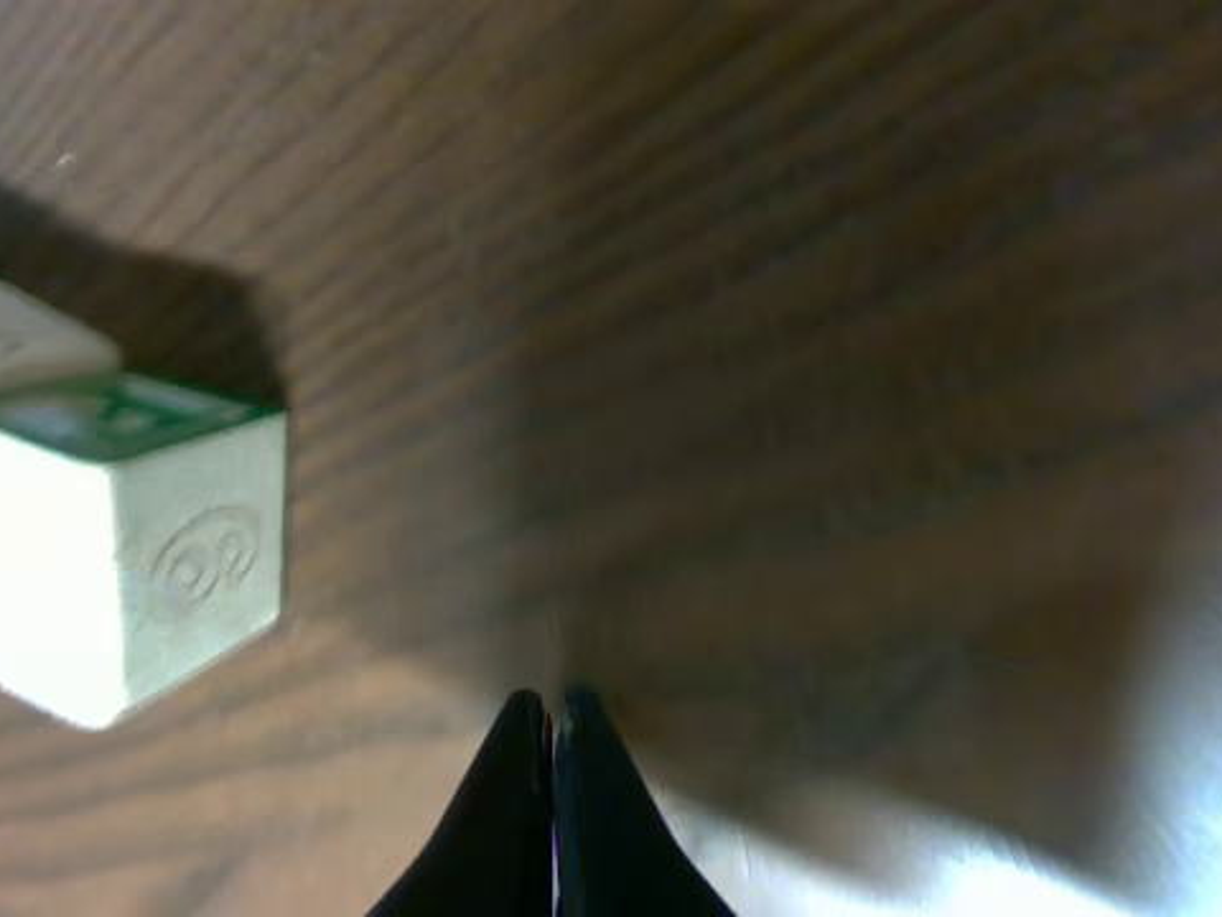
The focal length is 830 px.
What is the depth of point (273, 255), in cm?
10.1
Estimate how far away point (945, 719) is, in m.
0.081
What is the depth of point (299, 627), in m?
0.114
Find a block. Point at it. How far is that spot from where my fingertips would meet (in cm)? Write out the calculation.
Where the fingertips would meet: at (535, 758), depth ≈ 9.5 cm
Block: at (105, 475), depth ≈ 8.3 cm
Ahead = object depth − fingertip depth = 8.3 − 9.5 = -1.2 cm
Right of the fingertips ≈ -4.3 cm
Down from the fingertips ≈ -3.3 cm
Distance = √(ahead² + right² + down²) = √((-1.2)² + (-4.3)² + (-3.3)²) = 5.6 cm
